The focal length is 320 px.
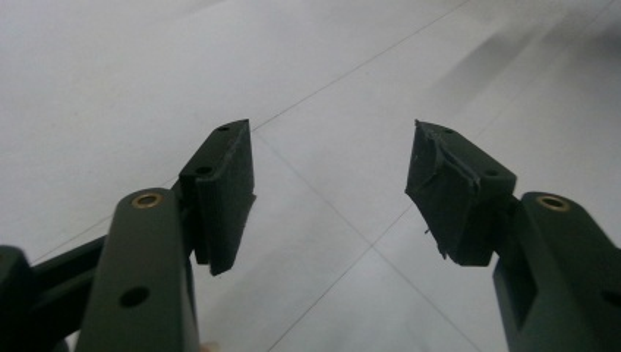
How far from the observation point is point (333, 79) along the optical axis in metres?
0.216

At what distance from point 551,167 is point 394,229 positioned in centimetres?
11.9

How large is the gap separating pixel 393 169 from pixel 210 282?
0.371 ft

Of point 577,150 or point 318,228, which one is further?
point 577,150

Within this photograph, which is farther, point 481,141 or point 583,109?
point 583,109

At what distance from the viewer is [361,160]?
0.183 m

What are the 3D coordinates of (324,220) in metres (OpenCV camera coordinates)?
(0.007, 0.022, 0.161)

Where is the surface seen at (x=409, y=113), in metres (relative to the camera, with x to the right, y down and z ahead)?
(0.065, -0.041, 0.208)

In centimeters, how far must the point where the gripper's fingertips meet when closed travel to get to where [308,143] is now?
7.9

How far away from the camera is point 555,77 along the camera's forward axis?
0.250 meters

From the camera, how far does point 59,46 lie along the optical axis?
202 millimetres

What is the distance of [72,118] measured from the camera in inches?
6.88

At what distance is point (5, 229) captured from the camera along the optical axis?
13.9 cm

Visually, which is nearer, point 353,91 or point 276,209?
point 276,209

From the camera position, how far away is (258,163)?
0.571ft

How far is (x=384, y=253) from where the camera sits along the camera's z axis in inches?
6.13

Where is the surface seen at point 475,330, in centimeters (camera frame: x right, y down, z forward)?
(7.4, 6.9, 14.1)

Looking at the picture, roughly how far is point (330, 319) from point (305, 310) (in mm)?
11

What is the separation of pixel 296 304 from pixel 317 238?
0.032 metres

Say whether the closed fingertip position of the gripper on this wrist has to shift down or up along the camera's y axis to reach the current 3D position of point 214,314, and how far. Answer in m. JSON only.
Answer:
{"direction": "down", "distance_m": 0.062}

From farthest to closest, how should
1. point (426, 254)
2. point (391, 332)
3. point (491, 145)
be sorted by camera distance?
point (491, 145) > point (426, 254) > point (391, 332)

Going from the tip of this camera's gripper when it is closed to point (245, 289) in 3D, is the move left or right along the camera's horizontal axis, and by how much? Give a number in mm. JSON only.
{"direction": "left", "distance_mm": 33}

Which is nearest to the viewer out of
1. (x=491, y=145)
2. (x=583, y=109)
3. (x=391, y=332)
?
(x=391, y=332)

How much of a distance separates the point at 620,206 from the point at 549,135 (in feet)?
0.185

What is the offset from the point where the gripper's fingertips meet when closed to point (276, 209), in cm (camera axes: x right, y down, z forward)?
(-2.2, 2.1, 5.3)

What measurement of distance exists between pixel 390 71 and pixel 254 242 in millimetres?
157

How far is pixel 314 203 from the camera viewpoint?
165mm
